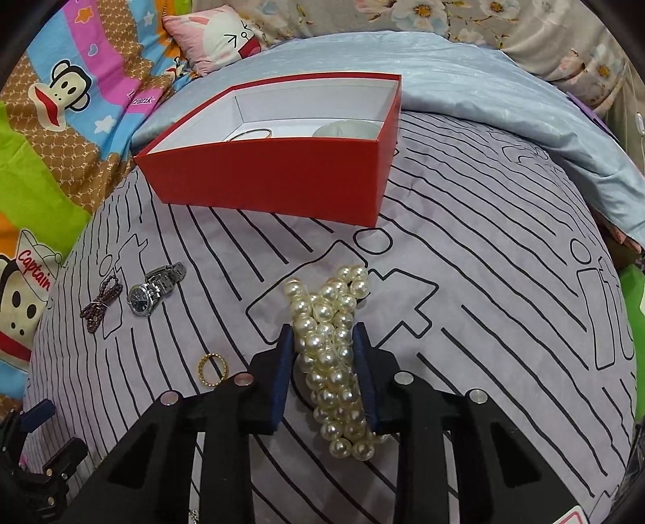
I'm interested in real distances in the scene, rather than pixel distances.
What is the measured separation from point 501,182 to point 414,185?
8.8 cm

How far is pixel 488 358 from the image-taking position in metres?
0.106

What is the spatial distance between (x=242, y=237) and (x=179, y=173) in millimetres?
85

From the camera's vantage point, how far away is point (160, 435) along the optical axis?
4.7 cm

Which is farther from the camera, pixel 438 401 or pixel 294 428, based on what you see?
pixel 294 428

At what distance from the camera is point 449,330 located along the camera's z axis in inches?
4.69

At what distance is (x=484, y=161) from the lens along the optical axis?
7.58 inches

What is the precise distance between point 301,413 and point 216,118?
0.338 m

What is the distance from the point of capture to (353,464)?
3.63 inches

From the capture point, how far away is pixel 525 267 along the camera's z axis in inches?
5.01

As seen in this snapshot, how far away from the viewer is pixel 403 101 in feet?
0.845

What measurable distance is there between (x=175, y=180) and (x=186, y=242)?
60mm

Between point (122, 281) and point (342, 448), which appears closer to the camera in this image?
point (342, 448)

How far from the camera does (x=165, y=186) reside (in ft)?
0.649

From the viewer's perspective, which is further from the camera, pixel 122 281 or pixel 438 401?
pixel 122 281

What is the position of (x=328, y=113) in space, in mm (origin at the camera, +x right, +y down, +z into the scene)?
(6, -198, 270)

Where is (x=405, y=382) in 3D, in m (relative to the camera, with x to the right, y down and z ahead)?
(0.027, 0.036, 0.073)
